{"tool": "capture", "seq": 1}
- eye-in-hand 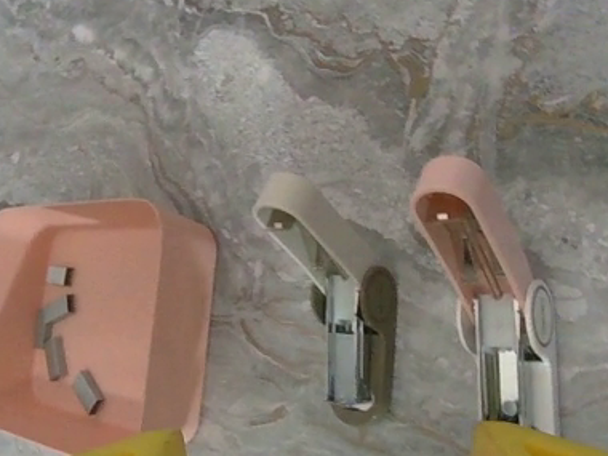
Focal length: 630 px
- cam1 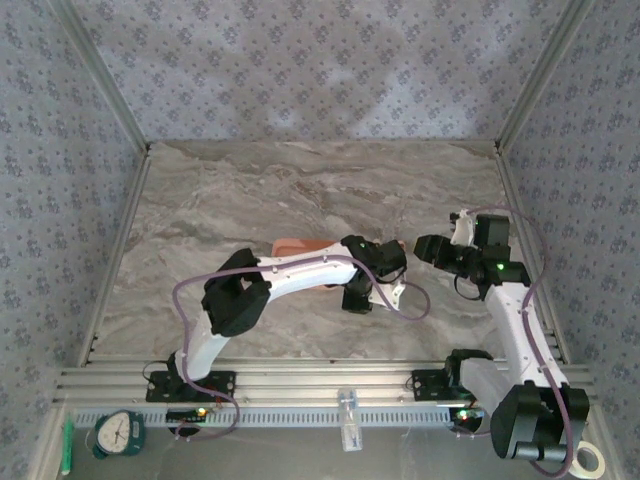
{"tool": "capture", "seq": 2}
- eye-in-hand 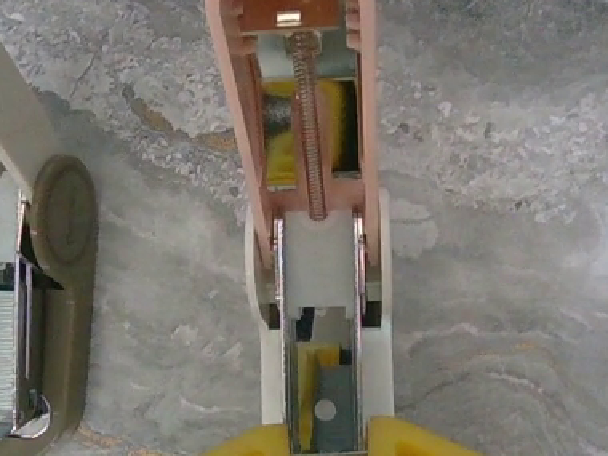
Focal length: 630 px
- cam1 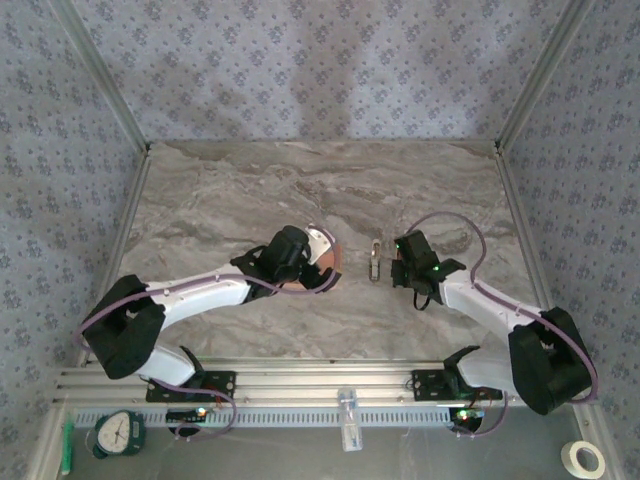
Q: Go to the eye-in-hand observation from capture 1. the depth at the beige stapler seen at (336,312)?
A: That's 0.259 meters.
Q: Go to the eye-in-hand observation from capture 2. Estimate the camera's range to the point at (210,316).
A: Close to 0.141 meters.
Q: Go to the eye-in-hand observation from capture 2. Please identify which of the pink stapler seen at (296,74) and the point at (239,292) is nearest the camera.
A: Pretty sure it's the pink stapler seen at (296,74).
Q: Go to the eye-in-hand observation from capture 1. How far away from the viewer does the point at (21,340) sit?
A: Its depth is about 0.423 meters.
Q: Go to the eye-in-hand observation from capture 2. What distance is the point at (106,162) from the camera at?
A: 0.146 meters from the camera.
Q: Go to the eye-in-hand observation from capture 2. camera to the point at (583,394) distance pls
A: It's about 0.132 meters away.
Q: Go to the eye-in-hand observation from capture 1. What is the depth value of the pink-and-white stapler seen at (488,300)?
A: Around 0.218 meters.
